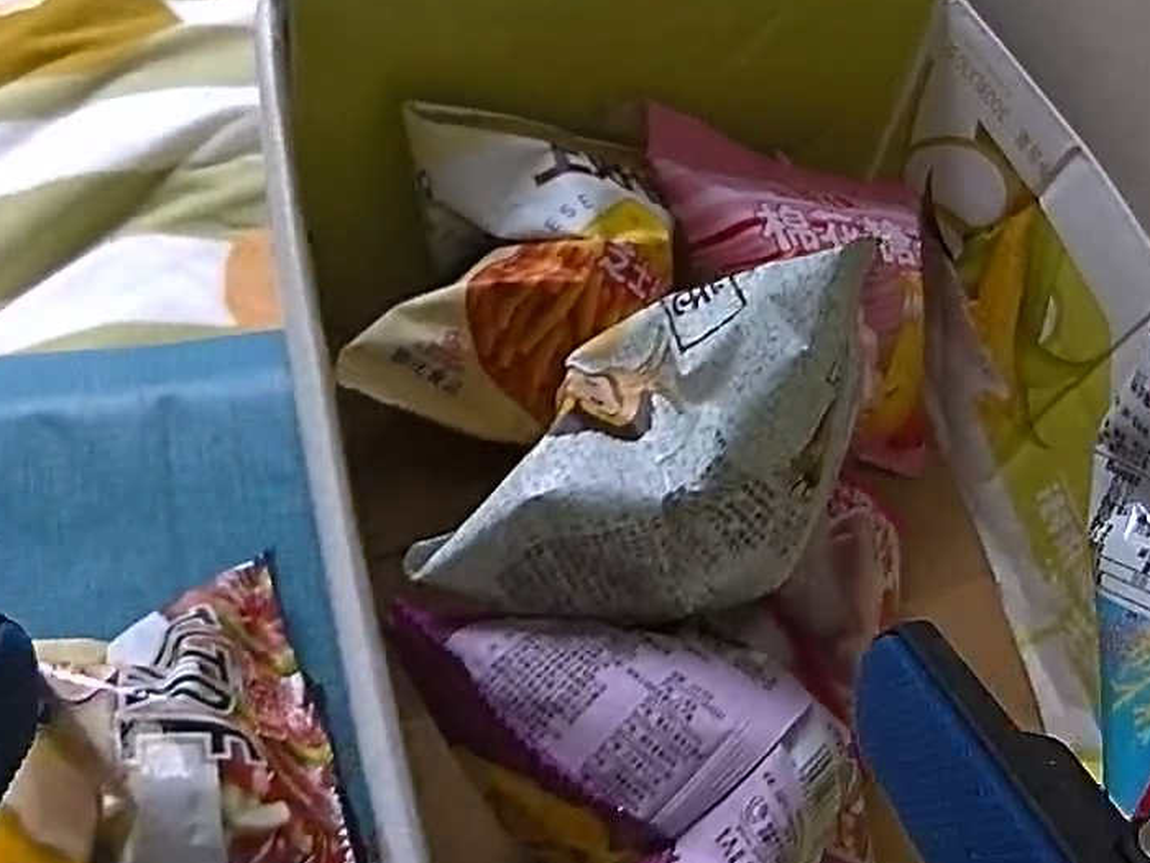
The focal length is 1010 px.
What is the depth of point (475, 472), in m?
0.312
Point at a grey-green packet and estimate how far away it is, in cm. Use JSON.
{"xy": [667, 472], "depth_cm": 20.7}
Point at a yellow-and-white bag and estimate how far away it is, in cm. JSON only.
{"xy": [536, 258], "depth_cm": 27.6}
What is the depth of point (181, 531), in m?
0.307
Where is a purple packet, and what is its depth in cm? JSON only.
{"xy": [667, 784], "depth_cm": 18.8}
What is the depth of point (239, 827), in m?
0.196
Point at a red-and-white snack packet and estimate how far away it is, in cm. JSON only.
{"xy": [224, 735], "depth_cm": 20.8}
